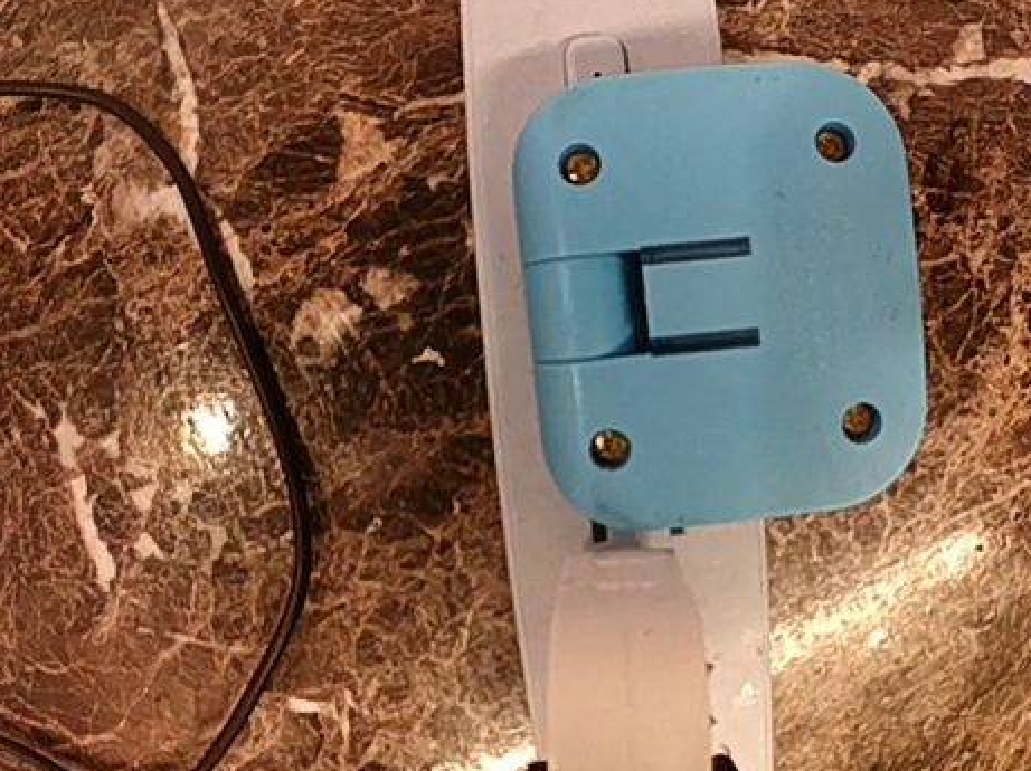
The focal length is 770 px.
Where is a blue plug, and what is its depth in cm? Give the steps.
Location: (719, 238)
Edges: (700, 70), (746, 519)
Size in the image = √((746 - 700)² + (519 - 70)²) = 451 px
Actual size ≈ 6.3 cm
Distance = focal length × actual size / size in the image = 770 × 6.3 / 451 = 10.8 cm
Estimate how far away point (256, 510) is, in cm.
14.4
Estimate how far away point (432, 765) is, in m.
0.152
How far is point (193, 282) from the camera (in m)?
0.140
